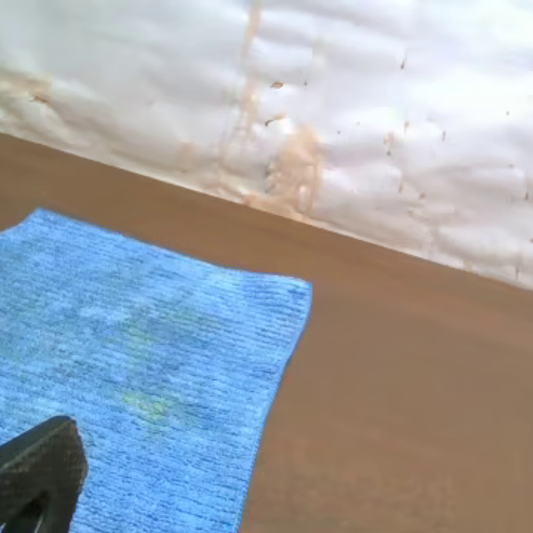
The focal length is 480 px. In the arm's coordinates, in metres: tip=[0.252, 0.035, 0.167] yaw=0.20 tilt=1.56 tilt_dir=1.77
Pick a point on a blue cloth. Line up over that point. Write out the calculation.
Blue cloth: pixel (73, 323)
Where the gripper would land: below the image
Offset right in the image ≈ -0.152 m
Offset up in the image ≈ 0.221 m
Image right, in the arm's axes = (cos(yaw), sin(yaw)) = (cos(0.20), sin(0.20)) = (0.980, 0.199)
Image up, in the arm's axes = (-sin(yaw), cos(yaw)) = (-0.199, 0.980)
Move = offset right × image right + offset up × image up = -0.152 × (0.980, 0.199) + 0.221 × (-0.199, 0.980) = (-0.193, 0.186) m
New position = tip + move = (0.252, 0.035) + (-0.193, 0.186) = (0.059, 0.221) m
Distance to move = √((-0.193)² + 0.186²) = 0.268 m
Lined up to begin with (within 0.02 m)? 0.268 ≥ 0.02, so no
